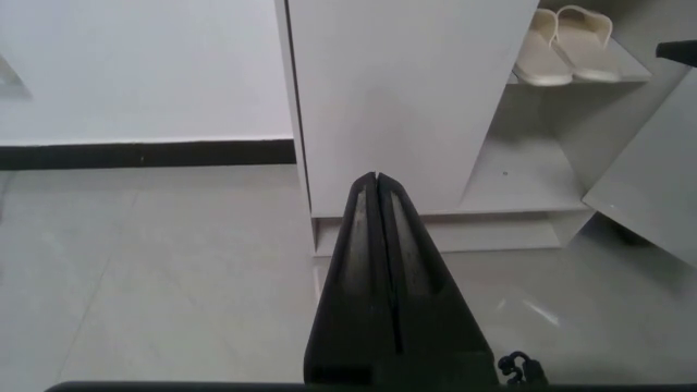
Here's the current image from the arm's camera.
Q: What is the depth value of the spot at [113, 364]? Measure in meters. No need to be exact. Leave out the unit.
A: 0.51
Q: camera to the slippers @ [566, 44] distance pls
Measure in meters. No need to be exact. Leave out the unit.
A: 0.46
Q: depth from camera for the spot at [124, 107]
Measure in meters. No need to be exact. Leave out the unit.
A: 0.63
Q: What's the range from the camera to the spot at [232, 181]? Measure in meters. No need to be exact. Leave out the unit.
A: 0.71
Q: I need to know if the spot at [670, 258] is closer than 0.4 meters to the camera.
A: No
